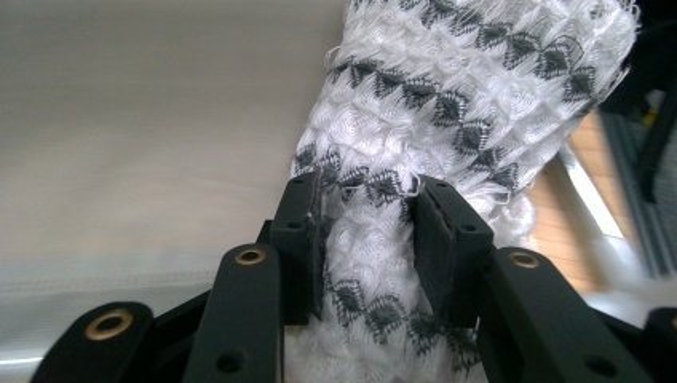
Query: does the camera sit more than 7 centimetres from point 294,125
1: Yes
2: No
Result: 1
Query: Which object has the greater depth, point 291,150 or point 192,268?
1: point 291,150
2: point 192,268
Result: 1
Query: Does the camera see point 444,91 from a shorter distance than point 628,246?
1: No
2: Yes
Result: 2
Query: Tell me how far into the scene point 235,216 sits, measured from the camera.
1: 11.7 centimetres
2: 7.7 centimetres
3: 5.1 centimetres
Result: 1
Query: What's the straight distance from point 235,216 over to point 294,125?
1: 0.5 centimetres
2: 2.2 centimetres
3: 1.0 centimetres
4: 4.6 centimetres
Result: 4
